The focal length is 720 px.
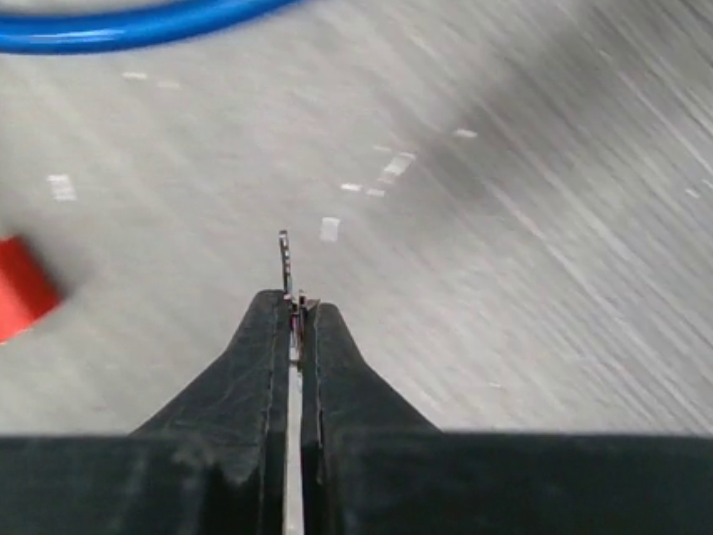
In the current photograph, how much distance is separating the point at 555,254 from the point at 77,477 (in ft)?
0.641

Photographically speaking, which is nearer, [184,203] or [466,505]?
[466,505]

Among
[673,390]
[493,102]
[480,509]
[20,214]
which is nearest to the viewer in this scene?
[480,509]

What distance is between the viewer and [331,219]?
0.226 meters

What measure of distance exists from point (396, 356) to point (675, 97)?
0.113 metres

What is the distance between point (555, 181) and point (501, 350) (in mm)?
57

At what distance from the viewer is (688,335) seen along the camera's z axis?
0.215 meters

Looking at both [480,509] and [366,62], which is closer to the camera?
[480,509]

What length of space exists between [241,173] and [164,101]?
0.033 meters

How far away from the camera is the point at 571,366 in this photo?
0.228 metres

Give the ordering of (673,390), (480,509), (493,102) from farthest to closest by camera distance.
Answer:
(673,390)
(493,102)
(480,509)

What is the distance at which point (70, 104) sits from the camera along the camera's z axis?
0.231 metres

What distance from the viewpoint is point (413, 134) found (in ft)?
0.688

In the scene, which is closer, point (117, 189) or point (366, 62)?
point (366, 62)

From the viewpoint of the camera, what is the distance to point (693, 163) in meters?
0.196

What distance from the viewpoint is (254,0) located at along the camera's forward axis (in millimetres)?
196

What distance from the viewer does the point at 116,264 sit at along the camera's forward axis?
25.2 cm

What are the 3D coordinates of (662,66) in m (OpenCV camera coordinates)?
(0.079, -0.052, 0.188)

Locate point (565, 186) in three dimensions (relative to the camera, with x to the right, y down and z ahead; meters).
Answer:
(0.058, -0.023, 0.206)

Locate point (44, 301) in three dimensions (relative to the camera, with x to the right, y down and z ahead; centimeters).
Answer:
(-11.2, 1.2, 25.3)

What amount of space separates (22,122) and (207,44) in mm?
76

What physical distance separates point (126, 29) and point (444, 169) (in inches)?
4.07

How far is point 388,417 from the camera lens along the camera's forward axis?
87mm
